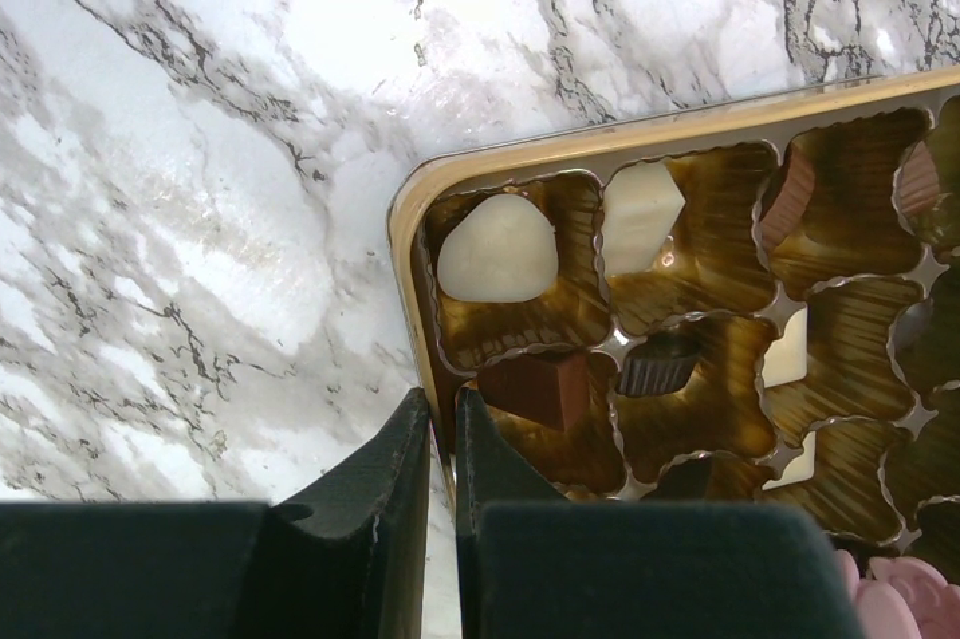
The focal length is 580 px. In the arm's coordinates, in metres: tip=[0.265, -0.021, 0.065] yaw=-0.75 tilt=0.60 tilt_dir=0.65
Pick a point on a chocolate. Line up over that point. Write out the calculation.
Chocolate: at (532, 385)
Going straight down, the gripper lands at: (432, 339)
Offset right in the image ≈ 0.027 m
Offset up in the image ≈ -0.002 m
Image right, in the arm's axes = (cos(yaw), sin(yaw)) = (cos(-0.75), sin(-0.75)) = (0.732, -0.682)
Image up, in the arm's axes = (-sin(yaw), cos(yaw)) = (0.682, 0.732)
Move = offset right × image right + offset up × image up = 0.027 × (0.732, -0.682) + (-0.002) × (0.682, 0.732) = (0.018, -0.020) m
Goal = tip + move = (0.265, -0.021) + (0.018, -0.020) = (0.283, -0.041) m
Distance to move = √(0.018² + (-0.020)²) = 0.027 m
Lined up before moving (within 0.02 m)? 0.027 ≥ 0.02, so no
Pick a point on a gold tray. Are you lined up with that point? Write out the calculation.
Gold tray: at (916, 233)
Going straight down, the gripper lands at: (432, 339)
Offset right in the image ≈ 0.137 m
Offset up in the image ≈ 0.040 m
Image right, in the arm's axes = (cos(yaw), sin(yaw)) = (cos(-0.75), sin(-0.75)) = (0.732, -0.682)
Image up, in the arm's axes = (-sin(yaw), cos(yaw)) = (0.682, 0.732)
Move = offset right × image right + offset up × image up = 0.137 × (0.732, -0.682) + 0.040 × (0.682, 0.732) = (0.128, -0.064) m
Goal = tip + move = (0.265, -0.021) + (0.128, -0.064) = (0.393, -0.085) m
Distance to move = √(0.128² + (-0.064)²) = 0.143 m
Lined up (within 0.02 m)? 0.143 ≥ 0.02, so no
